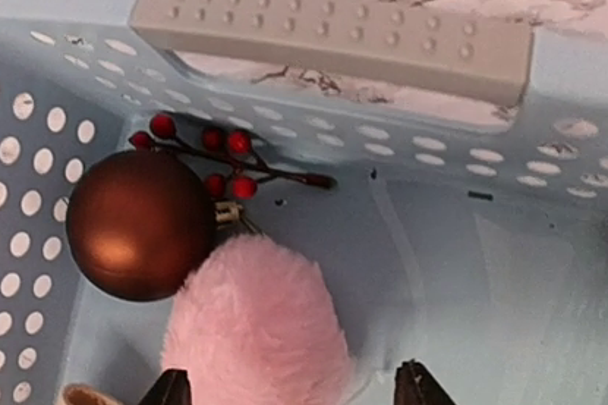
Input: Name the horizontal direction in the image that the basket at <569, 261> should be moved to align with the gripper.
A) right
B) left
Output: B) left
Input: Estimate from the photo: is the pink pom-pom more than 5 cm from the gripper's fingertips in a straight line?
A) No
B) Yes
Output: A) No
